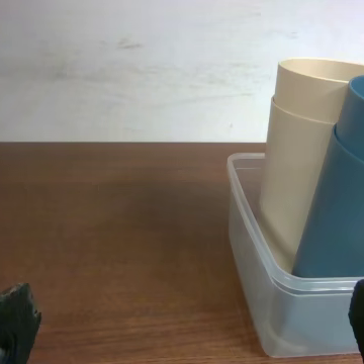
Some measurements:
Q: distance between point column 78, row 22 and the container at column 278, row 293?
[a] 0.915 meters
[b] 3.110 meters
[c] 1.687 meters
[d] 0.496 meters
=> d
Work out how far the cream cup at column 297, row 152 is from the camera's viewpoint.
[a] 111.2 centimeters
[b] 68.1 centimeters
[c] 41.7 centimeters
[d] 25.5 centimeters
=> d
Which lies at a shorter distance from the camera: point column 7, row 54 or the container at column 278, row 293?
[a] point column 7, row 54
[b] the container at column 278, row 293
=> b
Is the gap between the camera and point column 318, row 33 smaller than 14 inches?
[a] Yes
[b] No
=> b
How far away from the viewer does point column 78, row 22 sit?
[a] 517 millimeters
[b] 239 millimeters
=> a
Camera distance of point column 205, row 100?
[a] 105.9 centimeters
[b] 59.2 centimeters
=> b
